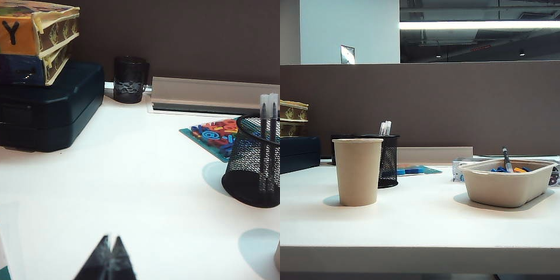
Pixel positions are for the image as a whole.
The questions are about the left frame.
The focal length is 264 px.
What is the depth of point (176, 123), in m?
0.566
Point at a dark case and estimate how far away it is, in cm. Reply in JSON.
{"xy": [21, 111], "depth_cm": 39.4}
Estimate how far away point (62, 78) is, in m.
0.481
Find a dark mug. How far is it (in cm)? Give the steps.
Position in the image: (130, 79)
Opposite edges: (130, 103), (131, 57)
Size in pixels = sqrt((131 - 130)**2 + (103 - 57)**2) = 46 px
True size ~ 11.3 cm
Depth = focal length * true size / size in pixels = 264 * 11.3 / 46 = 64.9 cm
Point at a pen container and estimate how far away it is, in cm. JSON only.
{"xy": [266, 160], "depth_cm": 32.9}
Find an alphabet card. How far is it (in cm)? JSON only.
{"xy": [213, 134], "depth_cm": 51.0}
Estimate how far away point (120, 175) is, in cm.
38.9
